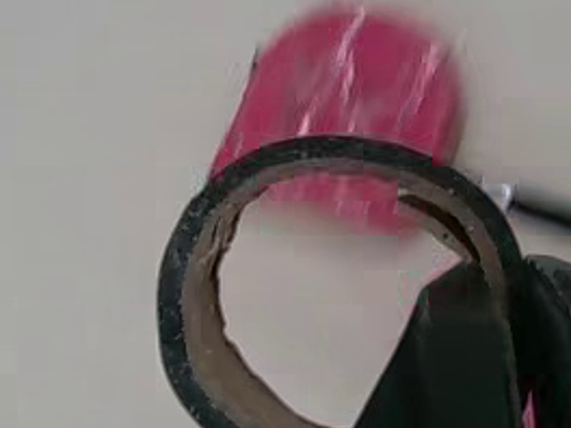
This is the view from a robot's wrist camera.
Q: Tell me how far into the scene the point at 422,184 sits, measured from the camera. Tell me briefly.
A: I'd say 0.092 meters.
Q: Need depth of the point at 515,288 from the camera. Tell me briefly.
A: That's 0.087 meters.
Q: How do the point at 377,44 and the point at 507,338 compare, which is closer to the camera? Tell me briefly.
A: The point at 507,338 is nearer the lens.
